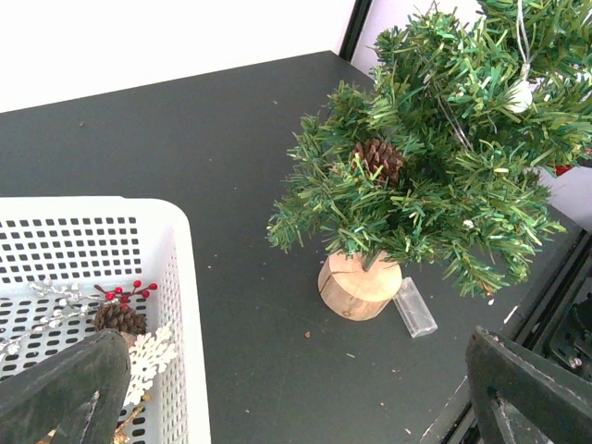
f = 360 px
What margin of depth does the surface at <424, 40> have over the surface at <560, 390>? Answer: Depth difference is 15.3 centimeters.
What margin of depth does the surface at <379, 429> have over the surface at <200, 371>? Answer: Depth difference is 10.0 centimeters.
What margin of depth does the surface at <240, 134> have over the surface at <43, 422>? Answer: Depth difference is 57.1 centimeters.
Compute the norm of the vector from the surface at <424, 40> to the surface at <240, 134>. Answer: About 45.8 centimeters.
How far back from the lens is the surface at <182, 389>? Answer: 27.8 centimeters from the camera.
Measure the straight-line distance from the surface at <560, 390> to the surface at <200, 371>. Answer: That's roughly 25.7 centimeters.
